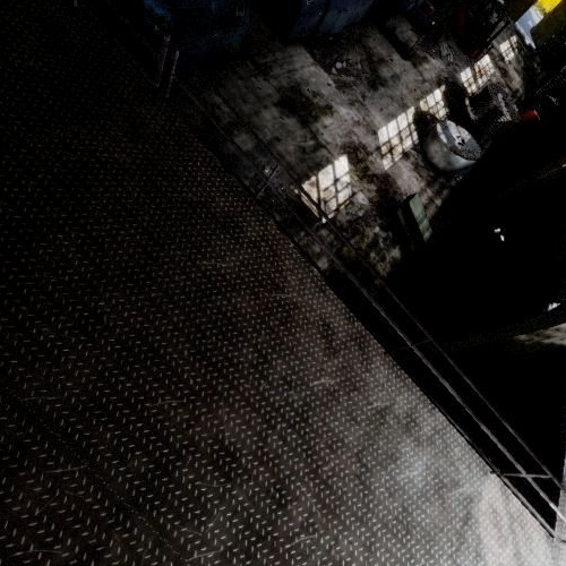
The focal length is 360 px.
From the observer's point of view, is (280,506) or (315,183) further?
(315,183)

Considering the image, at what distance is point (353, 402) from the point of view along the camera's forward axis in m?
3.45

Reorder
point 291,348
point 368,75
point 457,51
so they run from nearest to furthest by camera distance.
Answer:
point 291,348 < point 368,75 < point 457,51

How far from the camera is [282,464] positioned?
293 centimetres

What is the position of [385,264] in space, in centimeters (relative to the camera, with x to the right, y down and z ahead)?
(303, -55, 1044)

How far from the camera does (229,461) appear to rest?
9.08 ft

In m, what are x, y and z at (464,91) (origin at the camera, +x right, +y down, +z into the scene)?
(8.86, -9.32, 17.15)

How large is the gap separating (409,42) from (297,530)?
66.6 ft

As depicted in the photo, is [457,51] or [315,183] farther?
[457,51]

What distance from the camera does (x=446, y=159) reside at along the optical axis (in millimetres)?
13048

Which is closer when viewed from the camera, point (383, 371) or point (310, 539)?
point (310, 539)

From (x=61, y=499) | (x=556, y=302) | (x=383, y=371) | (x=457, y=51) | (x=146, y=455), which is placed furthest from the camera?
(x=457, y=51)

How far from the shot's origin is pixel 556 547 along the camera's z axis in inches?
155

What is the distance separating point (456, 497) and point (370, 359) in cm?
165

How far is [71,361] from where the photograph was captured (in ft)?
8.45

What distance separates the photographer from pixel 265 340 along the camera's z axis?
3.28m

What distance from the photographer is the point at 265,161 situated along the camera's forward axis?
9.77 m

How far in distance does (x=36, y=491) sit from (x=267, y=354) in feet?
5.79

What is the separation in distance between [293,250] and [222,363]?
4.65 feet

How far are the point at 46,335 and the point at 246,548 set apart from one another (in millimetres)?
2043

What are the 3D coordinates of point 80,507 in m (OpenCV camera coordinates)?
(-1.23, 1.38, 2.30)

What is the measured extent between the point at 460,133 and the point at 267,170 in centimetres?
877

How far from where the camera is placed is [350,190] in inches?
431
